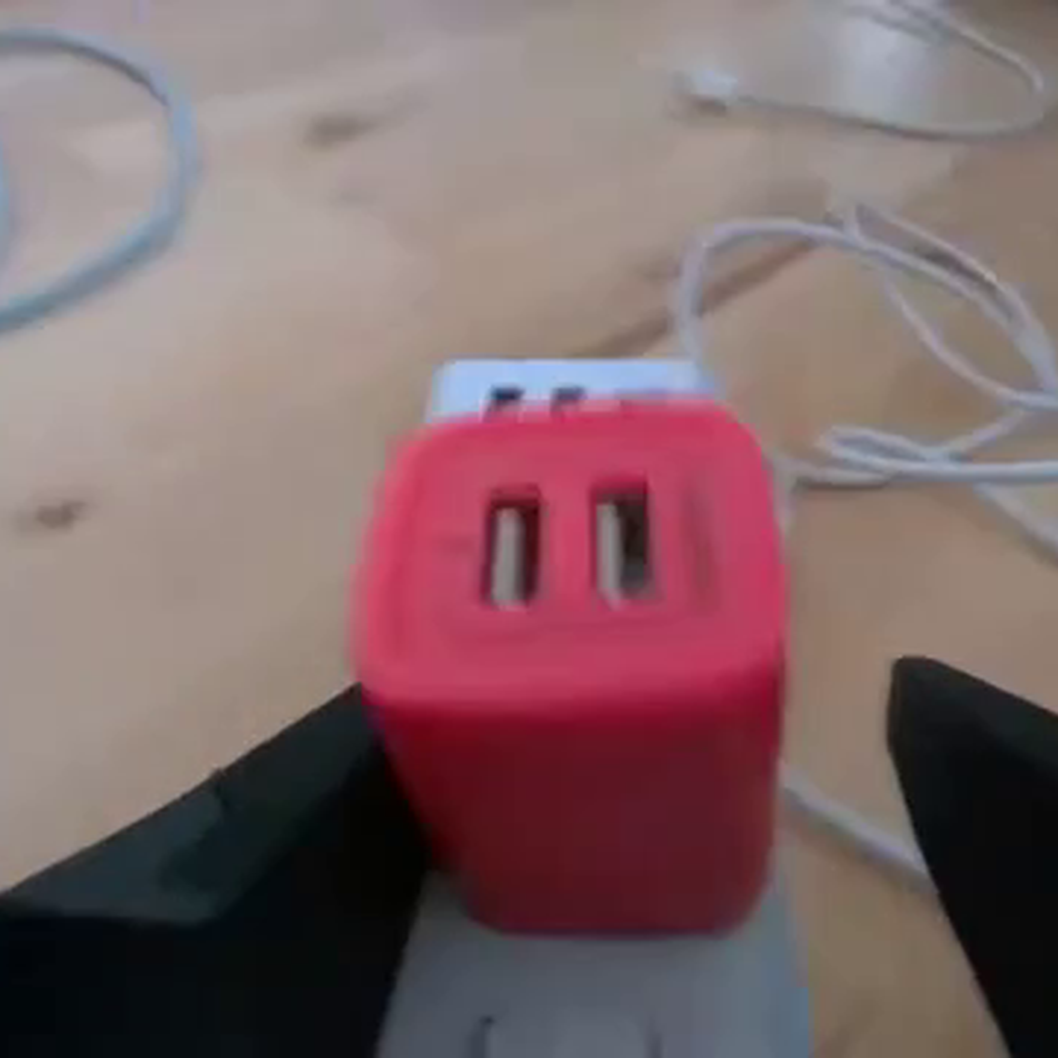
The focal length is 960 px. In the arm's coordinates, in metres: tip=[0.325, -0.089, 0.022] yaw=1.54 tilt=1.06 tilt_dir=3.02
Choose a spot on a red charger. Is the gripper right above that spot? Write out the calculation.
Red charger: at (571, 662)
Spot straight below the gripper: (669, 703)
Error right in the image ≈ -0.015 m
Error up in the image ≈ -0.017 m (as if seen from straight overhead; perspective puts the point's pixel above the landing spot)
Image right, in the arm's axes = (cos(yaw), sin(yaw)) = (cos(1.54), sin(1.54)) = (0.031, 1.000)
Image up, in the arm's axes = (-sin(yaw), cos(yaw)) = (-1.000, 0.031)
Move = error right * image right + error up * image up = -0.015 * (0.031, 1.000) + (-0.017) * (-1.000, 0.031) = (0.017, -0.016) m
Goal = tip + move = (0.325, -0.089) + (0.017, -0.016) = (0.342, -0.105) m
Distance to move = sqrt(0.017^2 + (-0.016)^2) = 0.023 m
Lined up (within 0.02 m)? 0.023 >= 0.02, so no
